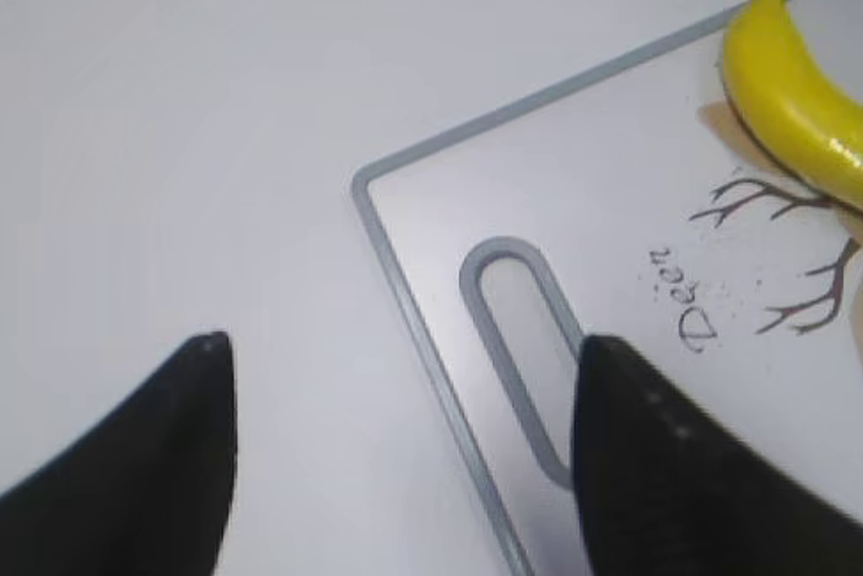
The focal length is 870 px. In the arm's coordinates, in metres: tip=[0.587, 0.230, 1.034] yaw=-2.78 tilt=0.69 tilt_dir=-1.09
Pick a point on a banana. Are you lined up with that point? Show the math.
Banana: pixel (853, 155)
Going straight down, the gripper lands at: (452, 443)
Gap right in the picture: about 0.157 m
Gap up in the picture: about 0.108 m
Picture right, in the arm's axes = (cos(yaw), sin(yaw)) = (cos(-2.78), sin(-2.78)) = (-0.935, -0.354)
Picture up, in the arm's axes = (-sin(yaw), cos(yaw)) = (0.354, -0.935)
Move = gap right * picture right + gap up * picture up = 0.157 * (-0.935, -0.354) + 0.108 * (0.354, -0.935) = (-0.109, -0.157) m
Target = tip + move = (0.587, 0.230) + (-0.109, -0.157) = (0.478, 0.073) m
Length of the move = sqrt((-0.109)^2 + (-0.157)^2) = 0.191 m
Lined up (within 0.02 m)? 0.191 >= 0.02, so no
